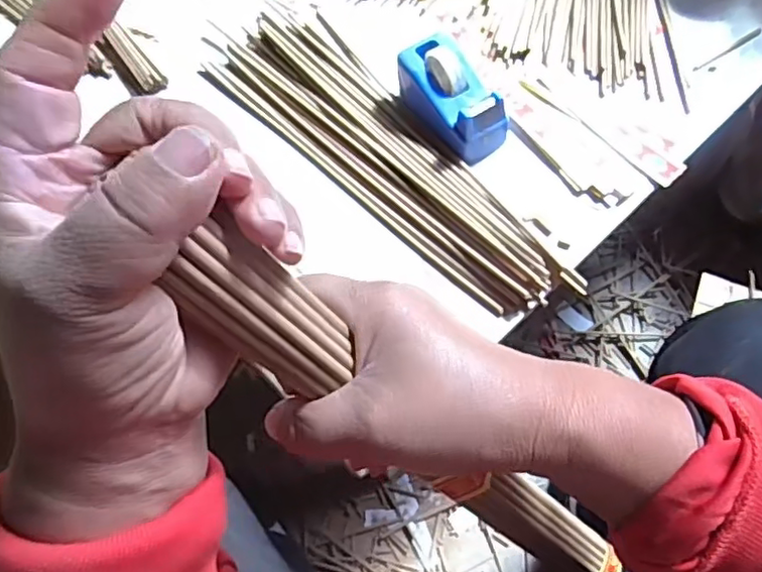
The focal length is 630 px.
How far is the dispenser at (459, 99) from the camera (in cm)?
51.8
